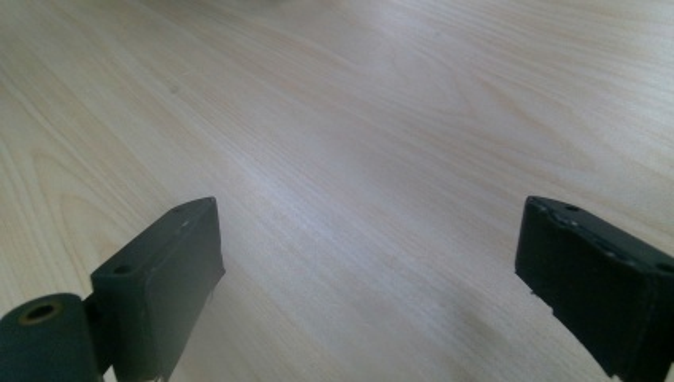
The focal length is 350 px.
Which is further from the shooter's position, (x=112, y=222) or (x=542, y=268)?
(x=112, y=222)

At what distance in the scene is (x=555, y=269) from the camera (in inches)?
3.24

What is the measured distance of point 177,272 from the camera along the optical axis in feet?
0.244

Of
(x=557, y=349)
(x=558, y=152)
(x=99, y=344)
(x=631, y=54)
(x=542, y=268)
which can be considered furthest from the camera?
(x=631, y=54)

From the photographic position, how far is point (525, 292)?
128mm

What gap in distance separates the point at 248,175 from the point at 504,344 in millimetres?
128

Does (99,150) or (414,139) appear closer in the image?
(414,139)

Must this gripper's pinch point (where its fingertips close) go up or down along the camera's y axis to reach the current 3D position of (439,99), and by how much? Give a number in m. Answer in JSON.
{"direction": "up", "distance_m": 0.056}

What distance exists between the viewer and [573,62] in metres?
0.181

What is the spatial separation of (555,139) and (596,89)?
1.58 inches

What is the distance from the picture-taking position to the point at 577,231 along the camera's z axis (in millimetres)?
75

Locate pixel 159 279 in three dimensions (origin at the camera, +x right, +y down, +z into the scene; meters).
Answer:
(-0.034, 0.017, 0.067)

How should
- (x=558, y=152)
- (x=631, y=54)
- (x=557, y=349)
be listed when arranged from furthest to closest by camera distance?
(x=631, y=54)
(x=558, y=152)
(x=557, y=349)

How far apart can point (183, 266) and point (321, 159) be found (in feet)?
0.329

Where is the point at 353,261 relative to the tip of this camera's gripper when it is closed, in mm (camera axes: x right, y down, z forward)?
(-2, 20, 29)

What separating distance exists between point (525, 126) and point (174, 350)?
16.9 cm

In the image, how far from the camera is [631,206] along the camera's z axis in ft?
0.458

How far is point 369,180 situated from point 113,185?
130mm

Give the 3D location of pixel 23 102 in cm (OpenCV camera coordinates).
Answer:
(-19.9, -5.7, 21.8)

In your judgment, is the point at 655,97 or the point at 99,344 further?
the point at 655,97

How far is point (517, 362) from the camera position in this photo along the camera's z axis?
0.117 metres

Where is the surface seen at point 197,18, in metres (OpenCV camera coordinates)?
(-0.098, -0.123, 0.243)

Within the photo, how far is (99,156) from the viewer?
18.7cm

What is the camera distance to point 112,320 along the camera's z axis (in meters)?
0.062

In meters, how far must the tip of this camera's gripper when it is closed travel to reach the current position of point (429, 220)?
0.046

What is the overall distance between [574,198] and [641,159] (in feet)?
0.121

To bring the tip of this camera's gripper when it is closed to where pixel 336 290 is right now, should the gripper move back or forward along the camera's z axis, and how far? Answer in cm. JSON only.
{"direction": "forward", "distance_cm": 2.4}
